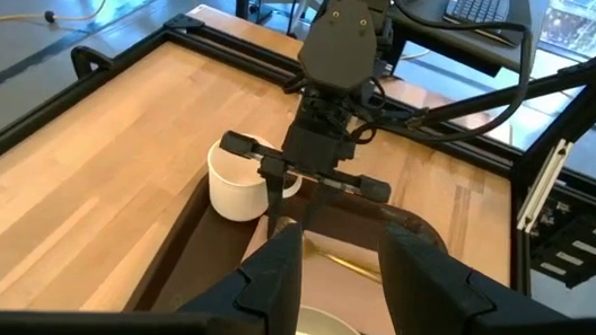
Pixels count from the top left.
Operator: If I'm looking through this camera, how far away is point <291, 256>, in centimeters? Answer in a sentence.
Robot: The distance from the camera to point <291, 256> is 8.0cm.
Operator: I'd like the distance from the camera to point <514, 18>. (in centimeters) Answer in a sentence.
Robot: The z-distance from the camera to point <514, 18> is 90.6cm.
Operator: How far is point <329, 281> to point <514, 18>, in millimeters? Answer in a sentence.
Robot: The 3D distance between point <329, 281> and point <514, 18> comes to 846mm.
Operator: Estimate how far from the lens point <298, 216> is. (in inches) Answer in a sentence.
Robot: Measured from the camera, point <298, 216> is 20.3in away.
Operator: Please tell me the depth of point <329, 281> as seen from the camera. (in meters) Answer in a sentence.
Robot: From the viewpoint of this photo, point <329, 281> is 0.455m away.
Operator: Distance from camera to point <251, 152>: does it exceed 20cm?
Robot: Yep
